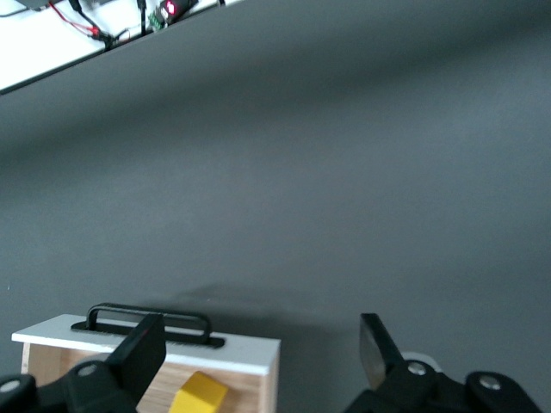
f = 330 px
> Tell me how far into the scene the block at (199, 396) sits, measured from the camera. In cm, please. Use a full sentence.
From where the picture was taken, the block at (199, 396) is about 39.2 cm away.
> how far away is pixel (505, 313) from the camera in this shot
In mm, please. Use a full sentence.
Pixel (505, 313) is at a depth of 481 mm.
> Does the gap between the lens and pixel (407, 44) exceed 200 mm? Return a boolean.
true
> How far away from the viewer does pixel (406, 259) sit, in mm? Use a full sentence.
In camera coordinates, pixel (406, 259) has a depth of 498 mm.
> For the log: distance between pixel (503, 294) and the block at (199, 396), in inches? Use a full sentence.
Pixel (503, 294) and the block at (199, 396) sit about 17.4 in from each other.
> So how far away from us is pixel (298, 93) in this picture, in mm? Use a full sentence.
The distance from the camera to pixel (298, 93) is 511 mm.
